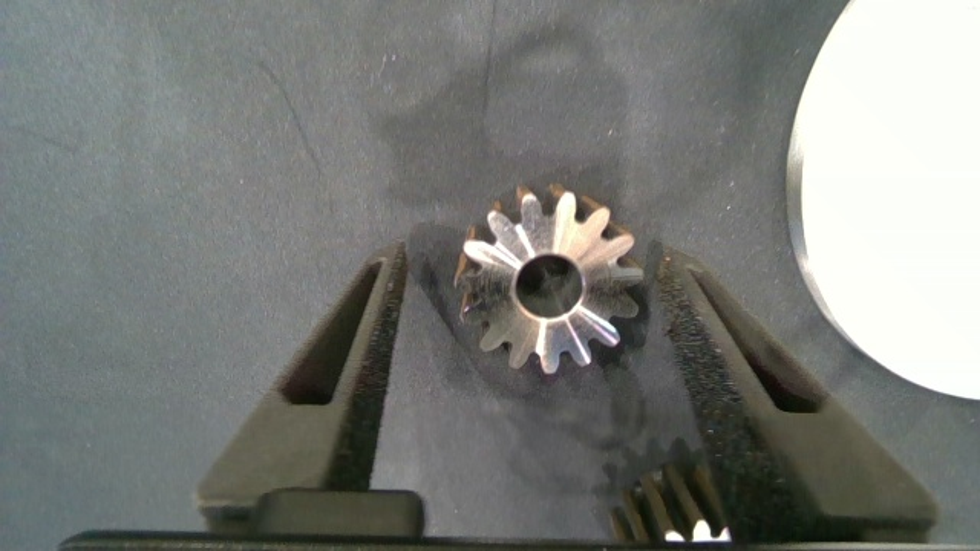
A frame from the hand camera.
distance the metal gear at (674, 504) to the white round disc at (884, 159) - 107 mm
